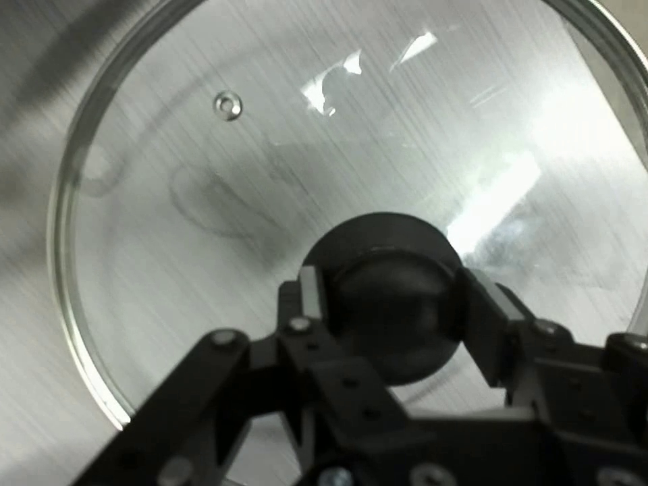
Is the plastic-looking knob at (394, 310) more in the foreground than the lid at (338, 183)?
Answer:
yes
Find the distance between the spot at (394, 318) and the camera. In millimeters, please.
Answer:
153 mm
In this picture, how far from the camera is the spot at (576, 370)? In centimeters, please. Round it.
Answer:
10 cm
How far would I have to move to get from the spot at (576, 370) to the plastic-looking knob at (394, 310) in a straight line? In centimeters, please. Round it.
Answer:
6 cm
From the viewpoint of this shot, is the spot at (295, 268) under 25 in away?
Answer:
yes
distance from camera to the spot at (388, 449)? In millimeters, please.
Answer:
79 mm
